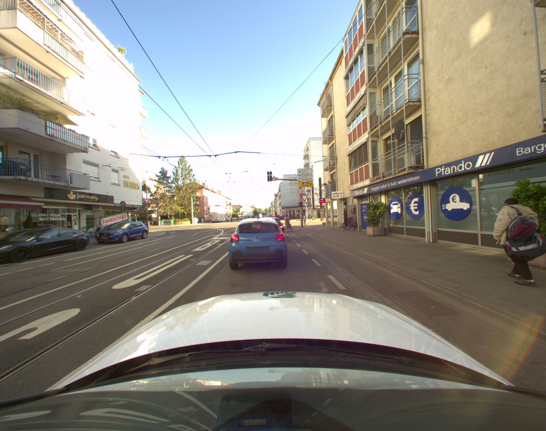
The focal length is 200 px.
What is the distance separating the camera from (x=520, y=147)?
4.85 metres

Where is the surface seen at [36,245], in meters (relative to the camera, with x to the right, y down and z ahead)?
(-11.35, 1.47, 9.63)

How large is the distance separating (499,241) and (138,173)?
95.0ft

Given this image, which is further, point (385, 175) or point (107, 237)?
point (107, 237)

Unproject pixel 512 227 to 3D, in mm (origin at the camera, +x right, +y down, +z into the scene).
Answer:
(4218, 240, 3660)

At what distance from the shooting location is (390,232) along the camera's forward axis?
36.5 feet

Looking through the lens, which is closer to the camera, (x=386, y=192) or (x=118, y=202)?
(x=386, y=192)

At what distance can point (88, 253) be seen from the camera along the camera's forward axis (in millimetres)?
10463

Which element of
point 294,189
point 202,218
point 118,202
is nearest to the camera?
point 118,202

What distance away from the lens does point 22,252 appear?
9224 mm

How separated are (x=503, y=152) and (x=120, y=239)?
1994 cm

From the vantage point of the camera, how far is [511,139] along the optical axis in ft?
17.8

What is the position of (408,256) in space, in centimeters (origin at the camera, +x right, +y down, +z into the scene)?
(402, 126, 622)

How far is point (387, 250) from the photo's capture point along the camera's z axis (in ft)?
23.8

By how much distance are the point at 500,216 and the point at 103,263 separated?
36.9ft

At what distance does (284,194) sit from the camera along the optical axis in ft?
243

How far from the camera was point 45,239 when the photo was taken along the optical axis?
10206mm

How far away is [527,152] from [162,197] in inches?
2698

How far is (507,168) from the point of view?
658cm

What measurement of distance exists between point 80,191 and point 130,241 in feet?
18.7

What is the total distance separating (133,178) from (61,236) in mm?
13604

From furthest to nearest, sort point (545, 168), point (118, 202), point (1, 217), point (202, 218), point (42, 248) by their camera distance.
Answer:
point (202, 218)
point (118, 202)
point (1, 217)
point (42, 248)
point (545, 168)

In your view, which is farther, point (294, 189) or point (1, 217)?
point (294, 189)
